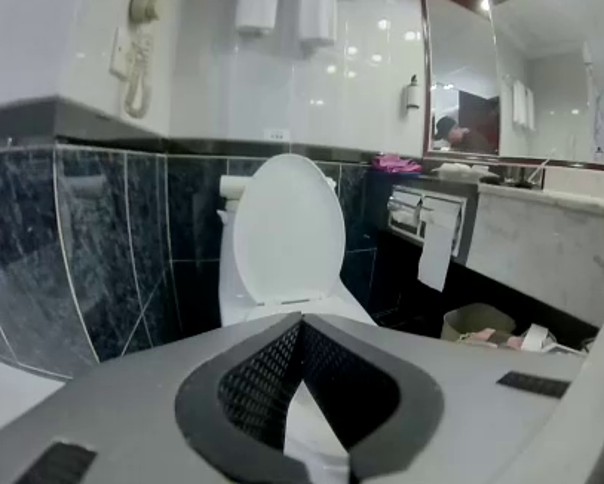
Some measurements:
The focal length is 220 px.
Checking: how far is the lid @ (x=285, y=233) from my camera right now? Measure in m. 0.692 m
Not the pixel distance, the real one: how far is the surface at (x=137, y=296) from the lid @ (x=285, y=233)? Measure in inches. 17.5 in
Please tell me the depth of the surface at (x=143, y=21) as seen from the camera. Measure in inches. 10.4 in
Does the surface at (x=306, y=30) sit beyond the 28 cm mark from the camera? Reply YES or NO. YES
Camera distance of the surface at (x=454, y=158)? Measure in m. 0.943 m
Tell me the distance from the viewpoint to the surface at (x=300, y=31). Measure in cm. 60.2 cm
